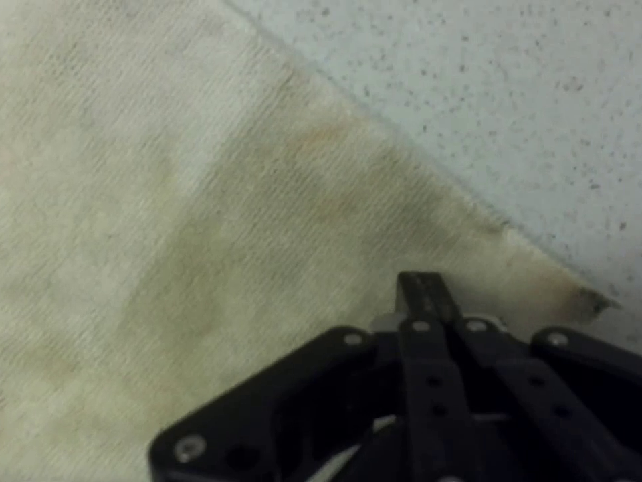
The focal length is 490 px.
Prompt: Let me know the depth of the cloth seen at column 132, row 201. Report lengths in centimeters. Return JSON.
Response: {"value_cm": 16.8}

Prompt: Check whether the distance from the camera to point column 39, row 367 exceeds 10cm. Return JSON.
Response: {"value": true}

Prompt: Camera-to-point column 422, row 266 range (centimeters)? Return JSON.
Response: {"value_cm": 17.0}

Prompt: Estimate the distance that separates point column 150, row 53 and point column 384, row 55. Report lengths in centimeters. Return JSON.
Response: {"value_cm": 7.8}

Prompt: Depth estimate for point column 251, row 49, please. Report lengths in centimeters. Return JSON.
Response: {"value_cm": 16.4}

Prompt: Measure how far the cloth seen at column 132, row 201 and point column 344, row 69 are from each other. Report lengths in centimeters. Return JSON.
Response: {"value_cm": 8.5}

Prompt: Can you measure point column 422, row 266 to point column 251, row 49 (centimeters)? Return JSON.
Response: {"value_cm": 9.3}

